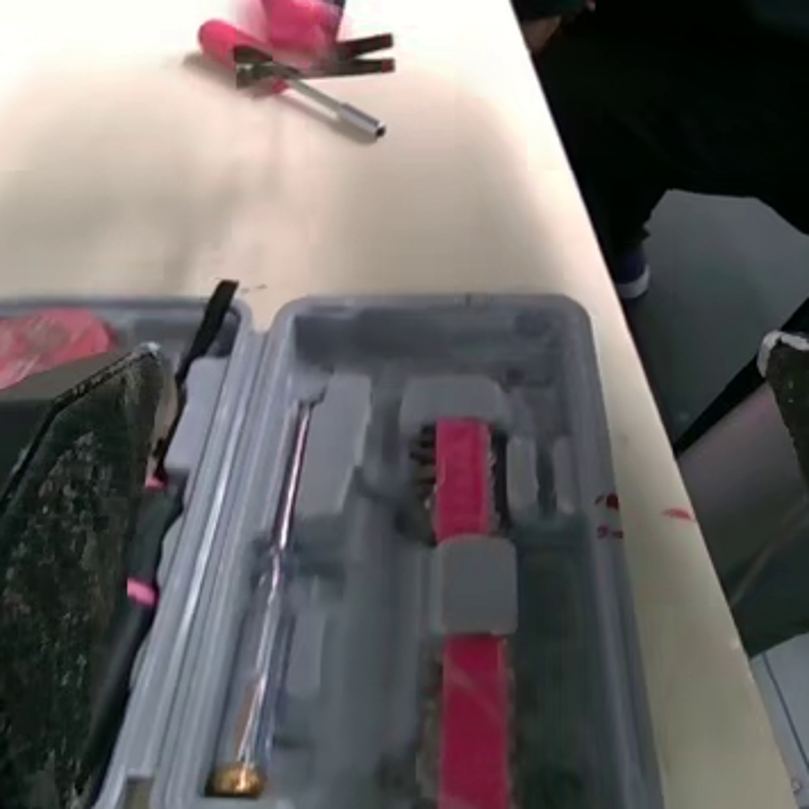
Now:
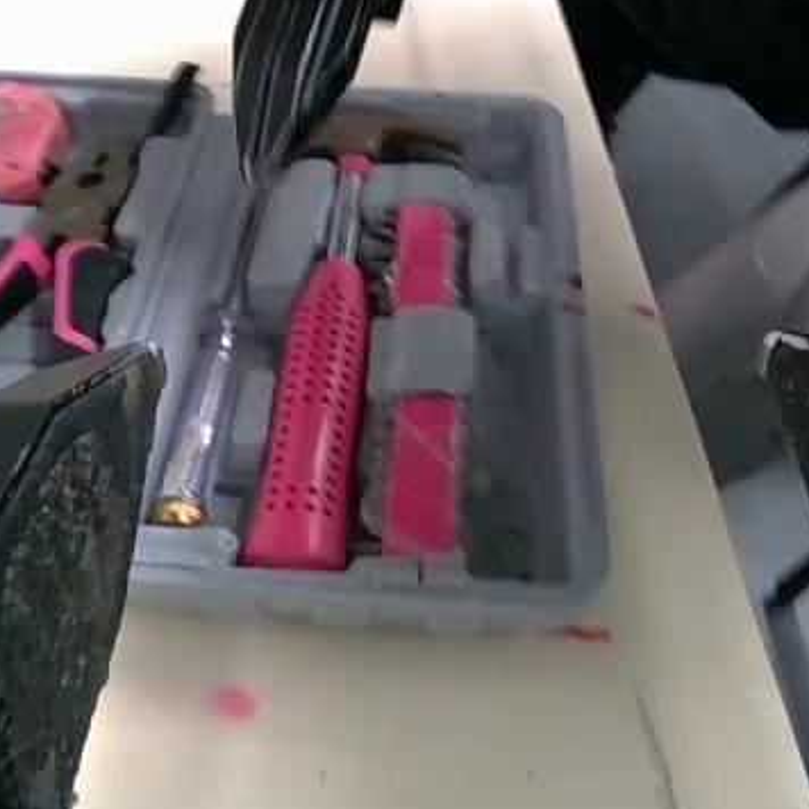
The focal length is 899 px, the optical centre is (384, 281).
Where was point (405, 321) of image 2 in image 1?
[447, 552]
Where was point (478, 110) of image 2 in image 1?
[505, 310]
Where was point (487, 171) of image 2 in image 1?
[517, 371]
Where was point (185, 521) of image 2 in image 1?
[244, 790]
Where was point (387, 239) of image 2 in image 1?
[425, 460]
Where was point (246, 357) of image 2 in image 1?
[296, 597]
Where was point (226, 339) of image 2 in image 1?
[276, 578]
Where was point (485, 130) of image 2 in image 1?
[513, 329]
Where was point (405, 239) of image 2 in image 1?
[443, 459]
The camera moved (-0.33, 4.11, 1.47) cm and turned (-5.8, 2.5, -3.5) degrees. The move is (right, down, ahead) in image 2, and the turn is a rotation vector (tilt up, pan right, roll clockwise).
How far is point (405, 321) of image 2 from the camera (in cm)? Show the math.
Match in image 1: (447, 552)
Lens distortion: small
Without the rotation = (447, 552) rotated by (5.8, -2.5, 3.5) degrees = (393, 457)
Disparity in y = 457 − 321 = 136 px
Pixels from centre = 457 − 281 = 176 px
Depth = (focal length × move down − pixels from centre × move ahead) / disparity = (899 × 4.11 − 176 × 1.47) / 136 = (3694.89 − 258.72) / 136 = 3436.17 / 136 = 25.3 cm
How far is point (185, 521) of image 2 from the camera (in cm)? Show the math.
Match in image 1: (244, 790)
Lens distortion: small
Without the rotation = (244, 790) rotated by (5.8, -2.5, 3.5) degrees = (185, 670)
Disparity in y = 670 − 521 = 149 px
Pixels from centre = 670 − 281 = 389 px
Depth = (focal length × move down − pixels from centre × move ahead) / disparity = (899 × 4.11 − 389 × 1.47) / 149 = (3694.89 − 571.83) / 149 = 3123.06 / 149 = 21.0 cm
